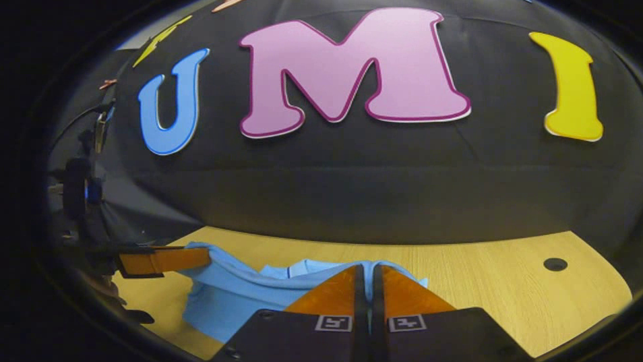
Input: Estimate, in the real 3D scene, the distance from the point at <490, 253> to the point at <513, 303>. Tell me briefly.
Output: A string stretched from the point at <490, 253> to the point at <513, 303> would measure 17.8 cm.
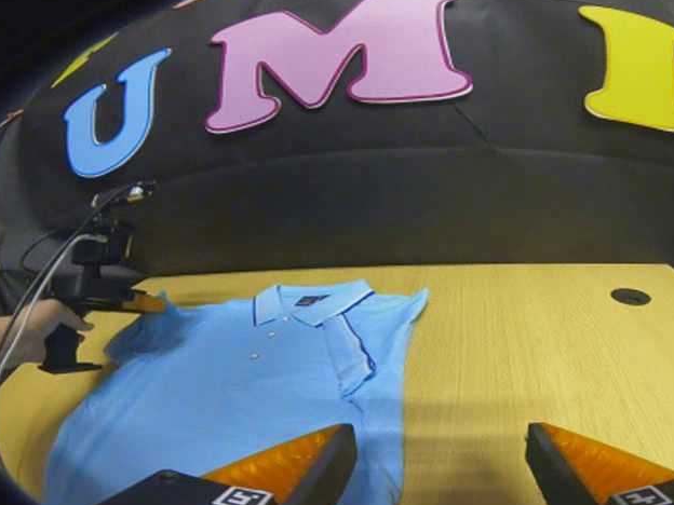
Input: Estimate, in the real 3D scene, the distance from the point at <212, 309> to the point at <560, 363>. Tell me briefly.
Output: A string stretched from the point at <212, 309> to the point at <560, 363> would measure 51.4 cm.
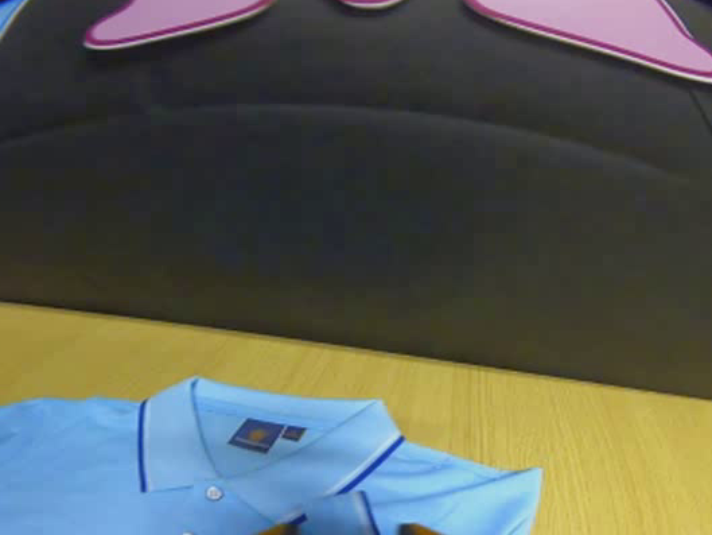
Input: Estimate, in the real 3D scene, the distance from the point at <287, 310> to the point at <187, 462>. Tell me briefly.
Output: A string stretched from the point at <287, 310> to the point at <187, 462> would measure 17.3 cm.
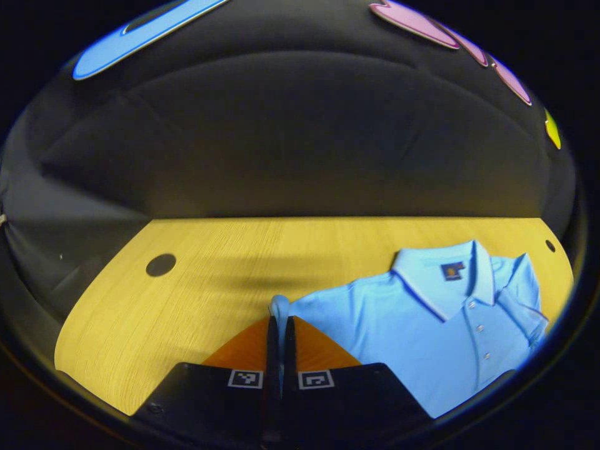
Input: Estimate, in the real 3D scene, the distance from the point at <344, 335> to the point at <249, 280>. Tell me briefly.
Output: A string stretched from the point at <344, 335> to the point at <249, 280> would measure 12.0 cm.
